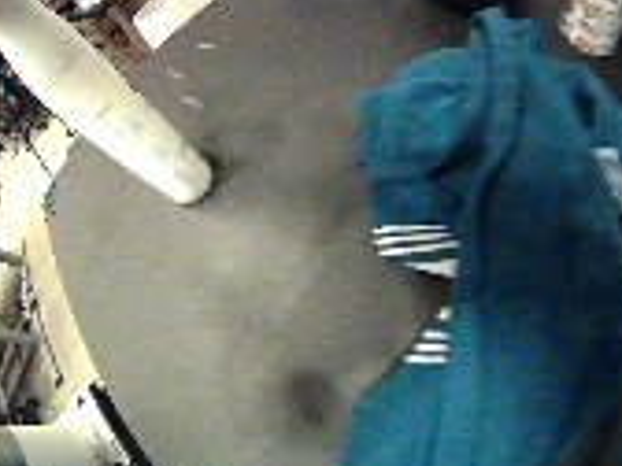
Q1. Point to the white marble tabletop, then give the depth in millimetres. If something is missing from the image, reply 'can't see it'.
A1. can't see it

Q2. How much distance separates the camera from the teal cloth at pixel (x=512, y=286), in millimetres? If something is missing from the image, reply 'can't see it'.
A2. Roughly 140 millimetres from the viewpoint.

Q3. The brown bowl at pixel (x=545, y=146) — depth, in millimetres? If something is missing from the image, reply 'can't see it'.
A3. can't see it

Q4. Who is nearer to the camera, the spot at (x=94, y=9) or the spot at (x=246, y=83)?
A4. The spot at (x=246, y=83) is closest.

